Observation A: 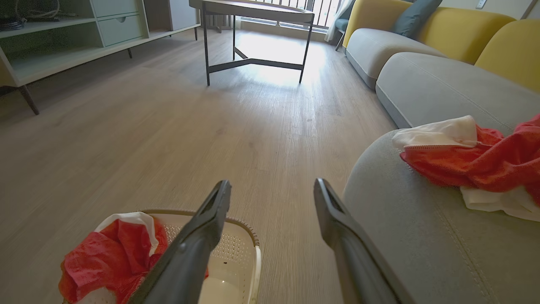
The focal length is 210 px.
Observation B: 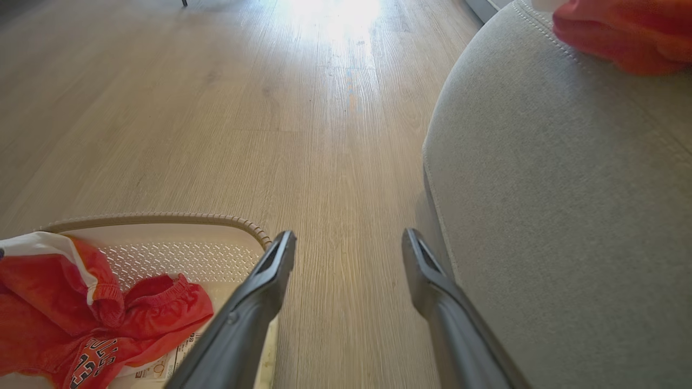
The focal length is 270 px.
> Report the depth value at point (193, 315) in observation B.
About 348 mm.
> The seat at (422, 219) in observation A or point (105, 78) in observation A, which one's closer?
That would be the seat at (422, 219) in observation A.
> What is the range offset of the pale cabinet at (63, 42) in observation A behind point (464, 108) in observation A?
493 mm, approximately.
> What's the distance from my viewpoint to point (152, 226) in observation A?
About 432 mm.
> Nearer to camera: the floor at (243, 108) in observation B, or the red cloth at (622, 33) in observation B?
The red cloth is closer to the camera.
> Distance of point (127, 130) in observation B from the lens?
594 mm, roughly.
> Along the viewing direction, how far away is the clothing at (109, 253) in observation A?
368 mm, roughly.
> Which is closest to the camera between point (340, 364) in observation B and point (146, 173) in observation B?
Point (340, 364) in observation B is nearer the lens.
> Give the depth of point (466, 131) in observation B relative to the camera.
Looks like 287 mm.
